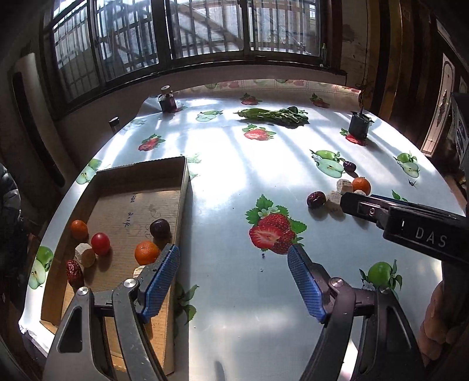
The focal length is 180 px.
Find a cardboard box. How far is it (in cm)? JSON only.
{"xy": [183, 187], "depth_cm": 23.9}
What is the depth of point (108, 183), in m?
0.293
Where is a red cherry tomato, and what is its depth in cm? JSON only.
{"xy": [100, 243], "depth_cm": 18.5}
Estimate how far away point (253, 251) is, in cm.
20.3
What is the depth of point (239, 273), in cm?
18.5
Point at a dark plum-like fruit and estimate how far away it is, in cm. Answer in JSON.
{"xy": [159, 229], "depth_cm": 20.8}
